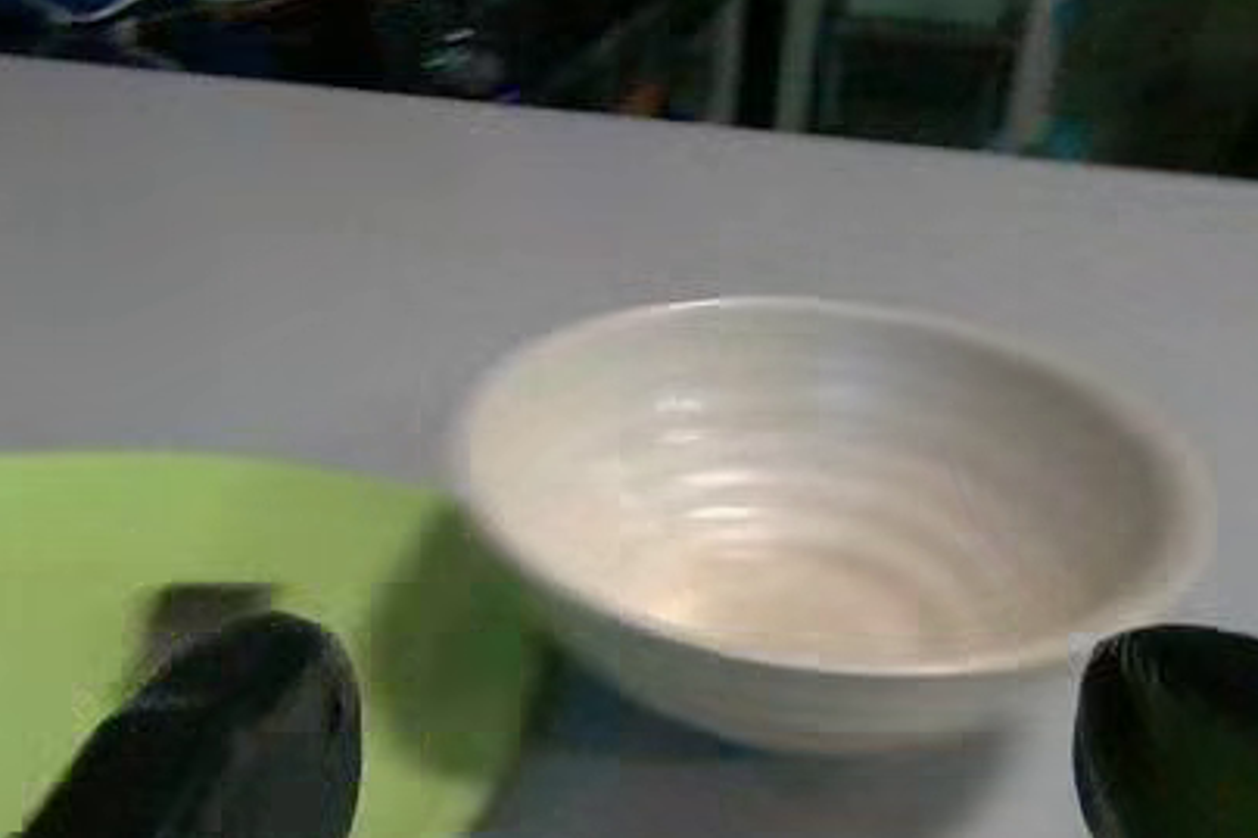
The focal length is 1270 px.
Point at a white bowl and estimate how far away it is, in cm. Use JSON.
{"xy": [832, 503], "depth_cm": 31.3}
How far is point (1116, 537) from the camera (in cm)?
25.4
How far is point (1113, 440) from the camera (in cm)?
27.2
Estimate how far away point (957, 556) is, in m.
0.289
